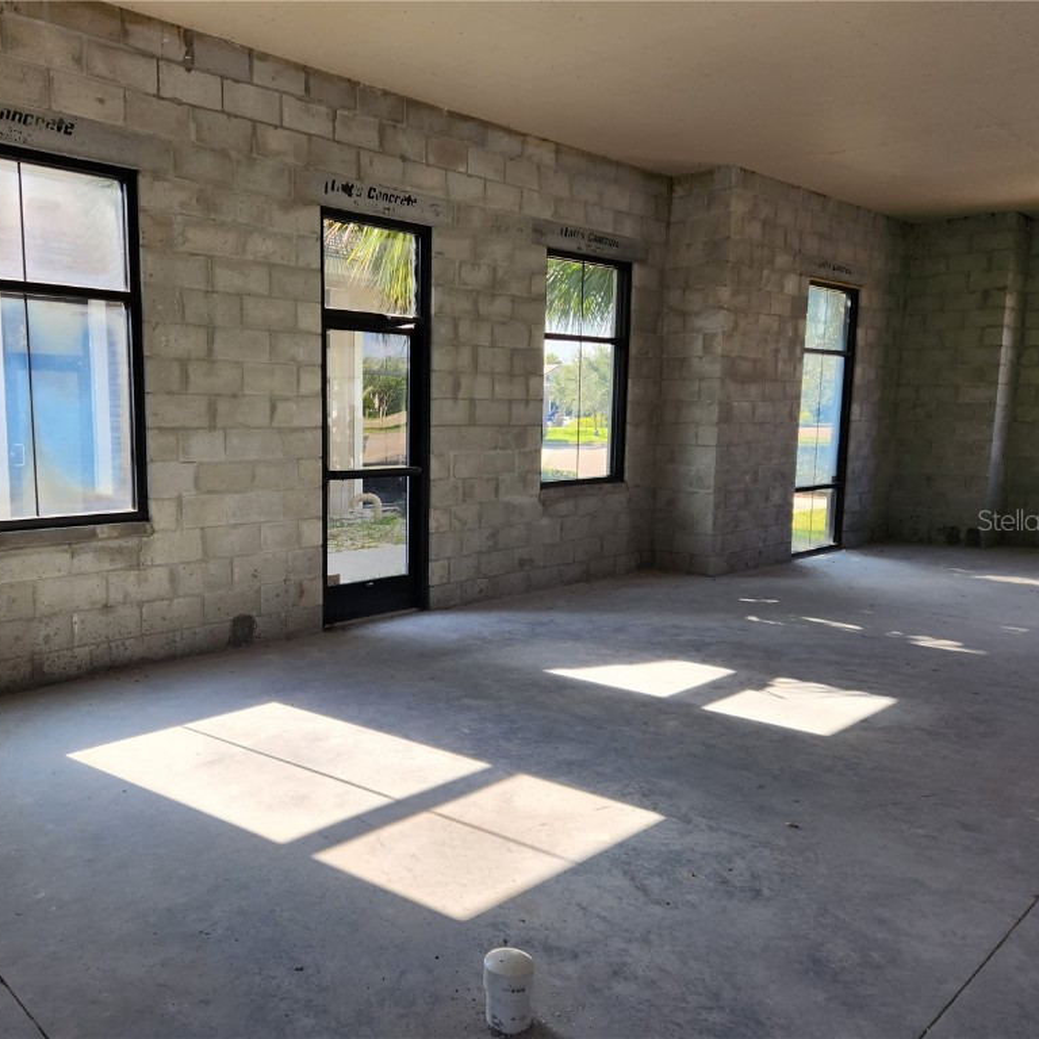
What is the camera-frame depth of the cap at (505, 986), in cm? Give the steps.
Edges: (509, 946), (506, 1036)
Actual size across the line of sight ≈ 22.0 cm
Apparent size = sqrt((509 - 506)^2 + (1036 - 946)^2) = 90 px
Focal length ≈ 920 px
Distance = focal length * actual size / apparent size = 920 * 22.0 / 90 = 224.9 cm
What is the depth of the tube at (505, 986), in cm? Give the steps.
Edges: (509, 946), (507, 1036)
Actual size across the line of sight ≈ 22.1 cm
Apparent size = sqrt((509 - 507)^2 + (1036 - 946)^2) = 90 px
Distance = focal length * actual size / apparent size = 920 * 22.1 / 90 = 225.9 cm
